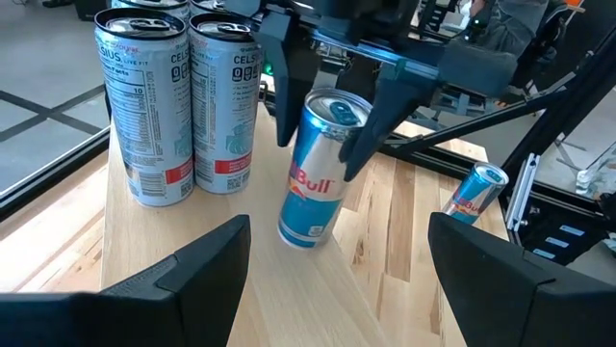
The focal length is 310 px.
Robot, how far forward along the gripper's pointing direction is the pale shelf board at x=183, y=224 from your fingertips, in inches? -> In the pointing direction, the distance still to close between the jaws and the pale shelf board at x=183, y=224 is 6.0 inches.
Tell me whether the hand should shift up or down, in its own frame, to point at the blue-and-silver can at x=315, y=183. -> For pointing at the blue-and-silver can at x=315, y=183, the required vertical shift in gripper coordinates is down.
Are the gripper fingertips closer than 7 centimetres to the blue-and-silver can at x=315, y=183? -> no
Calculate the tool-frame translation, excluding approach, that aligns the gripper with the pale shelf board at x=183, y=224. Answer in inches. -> Aligning the claw with the pale shelf board at x=183, y=224 in the tool frame takes 4.9 inches to the left and 3.2 inches down.
